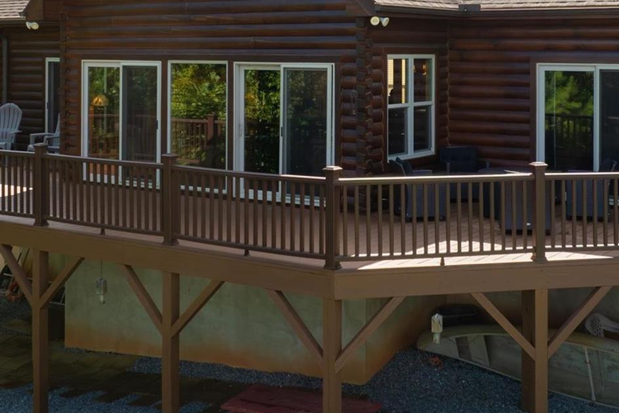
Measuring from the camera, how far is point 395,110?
39.8ft

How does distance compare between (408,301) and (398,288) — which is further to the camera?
(408,301)

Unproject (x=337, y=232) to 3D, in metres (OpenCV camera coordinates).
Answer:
(0.29, 0.26, 8.86)

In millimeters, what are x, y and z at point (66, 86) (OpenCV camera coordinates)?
(-4028, -1994, 14321)

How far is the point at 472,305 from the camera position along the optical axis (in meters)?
12.4

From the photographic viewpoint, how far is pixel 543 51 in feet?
40.0

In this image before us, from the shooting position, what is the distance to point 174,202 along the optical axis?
33.2 ft

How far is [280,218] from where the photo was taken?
9.43m

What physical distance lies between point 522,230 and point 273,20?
4.73m

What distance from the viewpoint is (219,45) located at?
12.6m

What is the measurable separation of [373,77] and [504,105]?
2379 millimetres

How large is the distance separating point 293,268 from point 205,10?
5.21 meters

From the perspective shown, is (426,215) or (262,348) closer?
(426,215)

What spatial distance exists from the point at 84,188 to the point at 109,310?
11.1 ft

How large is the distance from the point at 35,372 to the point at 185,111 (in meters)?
4.28

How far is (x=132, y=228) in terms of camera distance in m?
10.5

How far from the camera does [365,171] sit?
37.7 feet

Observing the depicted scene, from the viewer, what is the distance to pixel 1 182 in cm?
1369

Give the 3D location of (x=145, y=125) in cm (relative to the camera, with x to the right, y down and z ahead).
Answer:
(-259, -129, 1364)

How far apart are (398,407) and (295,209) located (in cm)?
289

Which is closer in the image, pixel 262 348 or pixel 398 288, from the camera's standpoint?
pixel 398 288
